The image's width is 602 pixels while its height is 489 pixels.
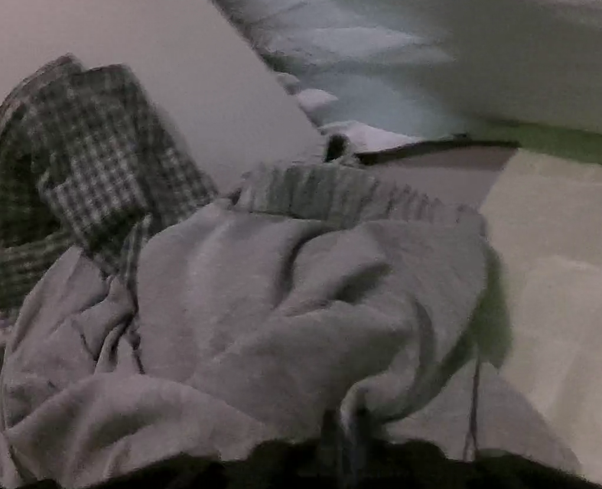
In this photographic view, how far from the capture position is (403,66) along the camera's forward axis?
1.034ft

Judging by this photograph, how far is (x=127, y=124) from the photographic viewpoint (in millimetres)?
306

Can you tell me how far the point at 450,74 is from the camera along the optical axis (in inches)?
11.36

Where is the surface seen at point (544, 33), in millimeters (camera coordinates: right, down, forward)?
(132, -127, 203)

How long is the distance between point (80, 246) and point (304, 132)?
0.732ft

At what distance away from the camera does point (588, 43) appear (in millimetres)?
184

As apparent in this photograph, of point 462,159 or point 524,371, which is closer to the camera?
point 524,371

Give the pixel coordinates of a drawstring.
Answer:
[473,393]

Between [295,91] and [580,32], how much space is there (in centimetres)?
26.7

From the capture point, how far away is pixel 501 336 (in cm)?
20.1

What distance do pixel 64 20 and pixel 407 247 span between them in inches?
13.38

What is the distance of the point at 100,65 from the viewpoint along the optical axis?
31.7 cm

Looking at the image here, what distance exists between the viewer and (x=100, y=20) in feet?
1.030

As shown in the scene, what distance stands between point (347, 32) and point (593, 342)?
28.3cm

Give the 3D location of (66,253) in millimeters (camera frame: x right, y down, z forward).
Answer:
(-160, 1, 270)

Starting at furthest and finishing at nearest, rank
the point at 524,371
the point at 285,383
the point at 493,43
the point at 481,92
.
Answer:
the point at 481,92 → the point at 493,43 → the point at 524,371 → the point at 285,383

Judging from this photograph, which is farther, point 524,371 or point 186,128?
point 186,128

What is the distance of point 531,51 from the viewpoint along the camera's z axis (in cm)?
22.0
